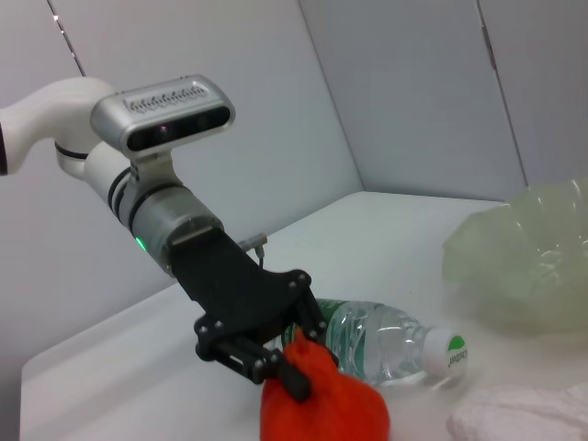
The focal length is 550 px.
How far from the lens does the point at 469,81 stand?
25.63 inches

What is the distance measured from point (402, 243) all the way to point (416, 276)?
0.348 ft

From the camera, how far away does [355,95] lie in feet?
2.943

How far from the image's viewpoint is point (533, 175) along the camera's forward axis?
0.631 meters

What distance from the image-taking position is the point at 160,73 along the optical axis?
2.787 ft

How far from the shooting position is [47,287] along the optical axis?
0.824 meters

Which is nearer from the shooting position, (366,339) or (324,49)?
(366,339)

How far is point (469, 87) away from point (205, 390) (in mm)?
447

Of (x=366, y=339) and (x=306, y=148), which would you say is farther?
(x=306, y=148)

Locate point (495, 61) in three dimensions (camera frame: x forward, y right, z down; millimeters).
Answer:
(601, 209, -172)

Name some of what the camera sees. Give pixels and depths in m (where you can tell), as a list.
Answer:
- orange (325, 410)
- grip (241, 292): 0.365 m

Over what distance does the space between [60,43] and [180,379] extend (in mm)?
511

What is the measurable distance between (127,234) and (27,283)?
154mm

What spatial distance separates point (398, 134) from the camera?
0.838 m

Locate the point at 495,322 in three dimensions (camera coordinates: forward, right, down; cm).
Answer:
(45.9, 16.0, 8.2)

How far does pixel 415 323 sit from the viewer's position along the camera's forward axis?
0.408m

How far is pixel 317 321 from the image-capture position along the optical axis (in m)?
0.369

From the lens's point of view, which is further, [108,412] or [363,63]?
[363,63]
